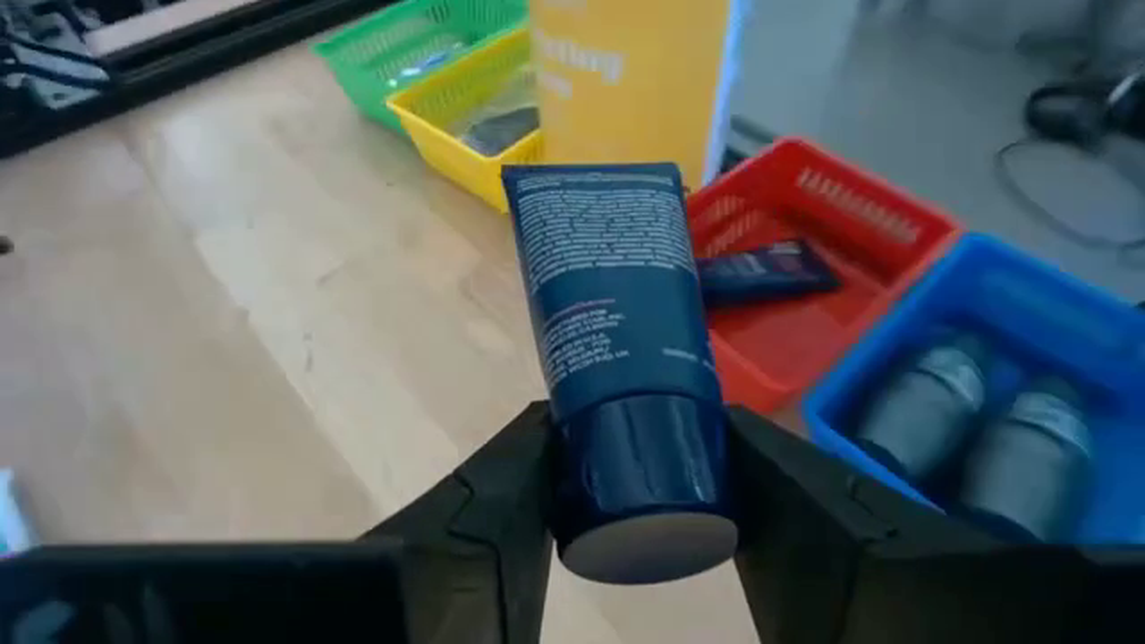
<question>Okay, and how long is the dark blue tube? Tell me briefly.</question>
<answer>It comes to about 7.2 cm.</answer>
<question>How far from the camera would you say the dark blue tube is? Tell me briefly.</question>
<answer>9.5 cm.</answer>
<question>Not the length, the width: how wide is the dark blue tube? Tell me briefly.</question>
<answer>I'd say 2.6 cm.</answer>
